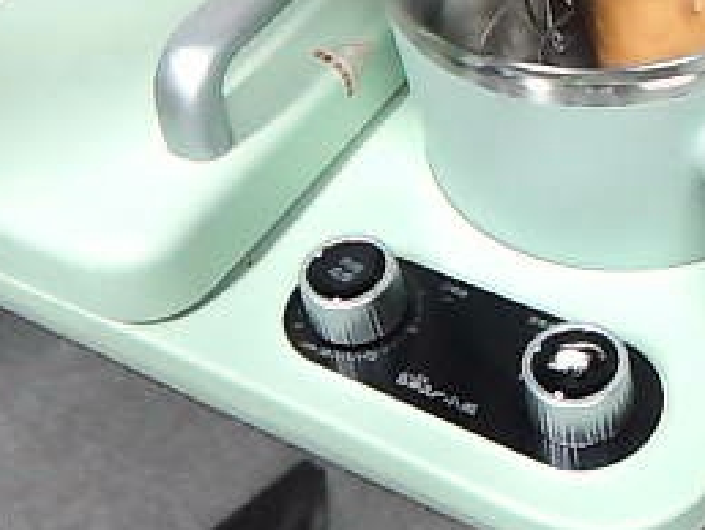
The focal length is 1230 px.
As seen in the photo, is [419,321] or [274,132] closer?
[419,321]

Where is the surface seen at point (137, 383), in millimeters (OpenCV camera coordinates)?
(-80, 45, 487)

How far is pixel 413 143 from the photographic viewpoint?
46.4cm

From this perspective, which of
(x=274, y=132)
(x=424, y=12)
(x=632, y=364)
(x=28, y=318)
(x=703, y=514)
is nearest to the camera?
(x=703, y=514)

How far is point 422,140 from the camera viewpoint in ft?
1.520

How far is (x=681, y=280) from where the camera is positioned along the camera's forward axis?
15.55 inches

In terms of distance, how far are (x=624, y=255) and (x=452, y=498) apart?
0.318 feet

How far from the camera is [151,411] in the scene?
477 millimetres

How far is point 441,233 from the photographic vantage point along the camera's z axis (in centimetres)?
43.1

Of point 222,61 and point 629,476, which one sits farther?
point 222,61

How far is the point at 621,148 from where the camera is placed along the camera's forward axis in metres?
0.358

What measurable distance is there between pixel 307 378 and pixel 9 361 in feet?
0.526

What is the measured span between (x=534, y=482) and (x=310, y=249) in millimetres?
125

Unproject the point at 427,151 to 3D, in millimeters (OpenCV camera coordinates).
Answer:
(27, -41, 440)

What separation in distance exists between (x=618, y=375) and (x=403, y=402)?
70mm

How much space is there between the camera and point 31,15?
0.514 metres

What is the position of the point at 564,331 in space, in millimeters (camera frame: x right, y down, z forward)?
(64, 20, 368)

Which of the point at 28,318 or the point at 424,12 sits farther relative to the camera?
the point at 28,318

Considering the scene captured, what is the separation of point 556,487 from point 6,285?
21.8 centimetres

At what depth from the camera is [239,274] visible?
0.436m

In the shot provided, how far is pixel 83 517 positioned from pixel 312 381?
0.355ft

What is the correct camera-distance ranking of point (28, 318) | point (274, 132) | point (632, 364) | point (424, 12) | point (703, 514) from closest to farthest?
point (703, 514) < point (632, 364) < point (424, 12) < point (274, 132) < point (28, 318)

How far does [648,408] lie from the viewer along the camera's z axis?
1.188 ft
